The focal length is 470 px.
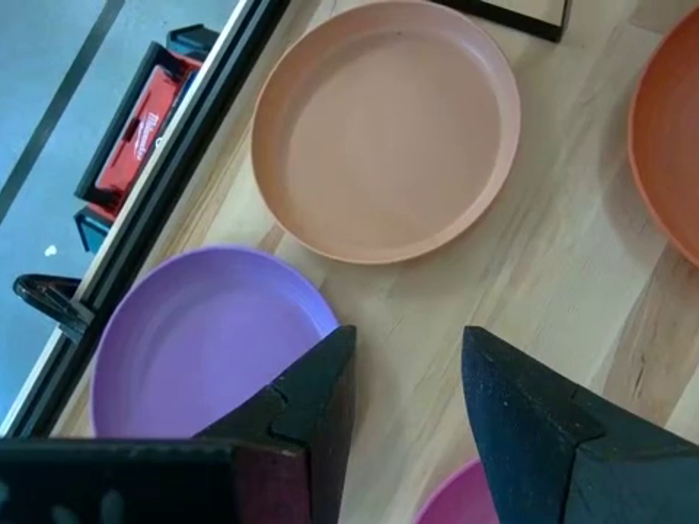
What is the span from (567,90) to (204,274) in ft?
0.91

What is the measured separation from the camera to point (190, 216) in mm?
374

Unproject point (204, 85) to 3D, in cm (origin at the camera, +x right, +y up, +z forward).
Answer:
(-11.0, 13.5, 36.6)

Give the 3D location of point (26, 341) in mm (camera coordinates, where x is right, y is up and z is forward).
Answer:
(-1045, -258, 1567)

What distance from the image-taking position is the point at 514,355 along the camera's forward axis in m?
0.09

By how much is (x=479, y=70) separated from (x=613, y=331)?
193 mm

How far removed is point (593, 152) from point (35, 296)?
1.335 ft

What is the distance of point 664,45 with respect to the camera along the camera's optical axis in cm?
26.0

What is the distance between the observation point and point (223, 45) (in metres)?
0.37

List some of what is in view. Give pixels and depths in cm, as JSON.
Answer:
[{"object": "tan plate", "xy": [389, 130], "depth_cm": 33.6}, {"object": "purple plate", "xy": [201, 342], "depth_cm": 34.9}]

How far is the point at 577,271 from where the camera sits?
28.3 cm

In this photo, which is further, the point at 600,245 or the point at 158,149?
the point at 158,149

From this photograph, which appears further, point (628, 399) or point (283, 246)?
point (283, 246)

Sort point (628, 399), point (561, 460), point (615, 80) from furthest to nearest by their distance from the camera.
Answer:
point (615, 80)
point (628, 399)
point (561, 460)

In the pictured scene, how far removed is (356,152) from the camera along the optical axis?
34.0 centimetres

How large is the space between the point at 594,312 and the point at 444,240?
0.10 m

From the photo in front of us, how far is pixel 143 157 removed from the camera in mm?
988

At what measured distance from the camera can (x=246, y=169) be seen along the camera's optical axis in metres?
0.36
